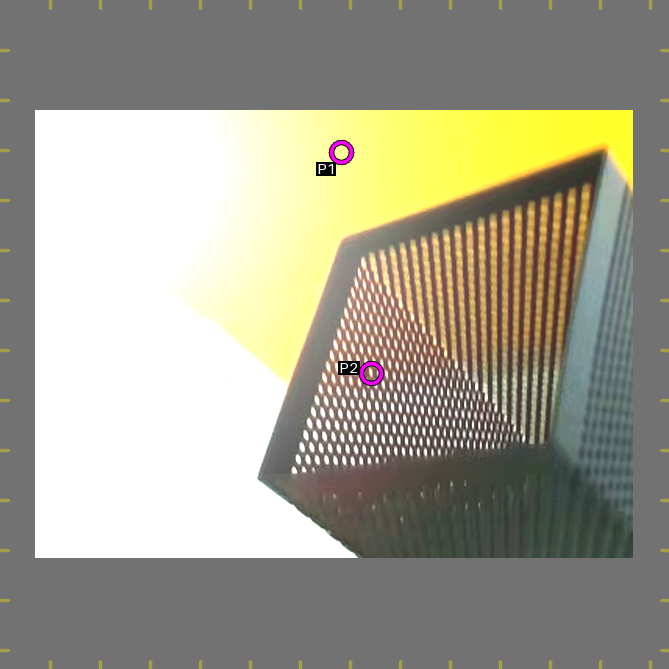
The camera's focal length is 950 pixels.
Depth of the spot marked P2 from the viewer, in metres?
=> around 0.237 m
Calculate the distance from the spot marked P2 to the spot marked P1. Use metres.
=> around 0.069 m
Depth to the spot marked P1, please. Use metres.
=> around 0.270 m
